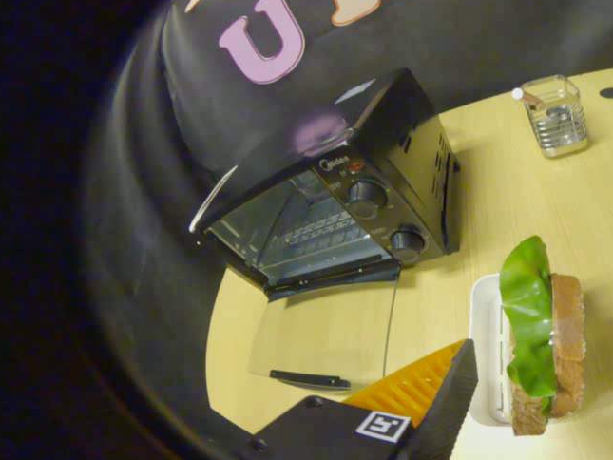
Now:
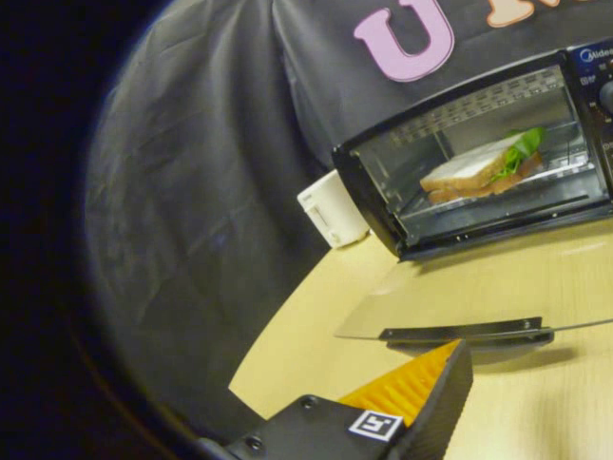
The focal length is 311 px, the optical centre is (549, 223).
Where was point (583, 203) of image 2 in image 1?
[379, 262]
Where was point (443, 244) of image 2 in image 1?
[293, 288]
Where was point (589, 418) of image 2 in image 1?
hidden
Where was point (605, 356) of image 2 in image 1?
hidden
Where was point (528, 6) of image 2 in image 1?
out of view
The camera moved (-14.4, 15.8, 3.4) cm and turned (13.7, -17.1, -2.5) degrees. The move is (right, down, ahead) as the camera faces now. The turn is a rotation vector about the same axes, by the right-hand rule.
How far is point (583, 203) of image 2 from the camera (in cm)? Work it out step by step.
Match in image 1: (379, 262)
Lens distortion: too large to triangulate
Depth by eye ≈ 32.8 cm
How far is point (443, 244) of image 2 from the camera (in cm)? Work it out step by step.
Match in image 1: (293, 288)
Lens distortion: too large to triangulate
Depth by eye ≈ 37.1 cm
